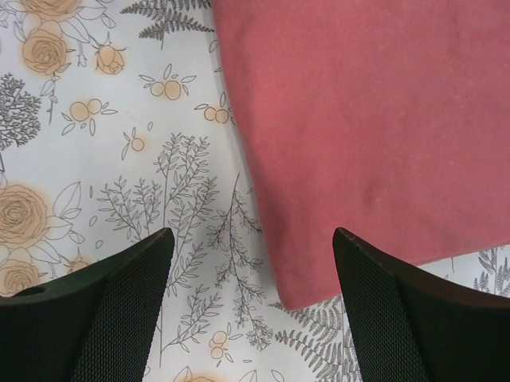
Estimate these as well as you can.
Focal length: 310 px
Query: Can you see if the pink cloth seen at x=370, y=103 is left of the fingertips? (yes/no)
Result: no
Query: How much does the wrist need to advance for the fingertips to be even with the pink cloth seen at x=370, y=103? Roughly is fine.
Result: ~10 cm
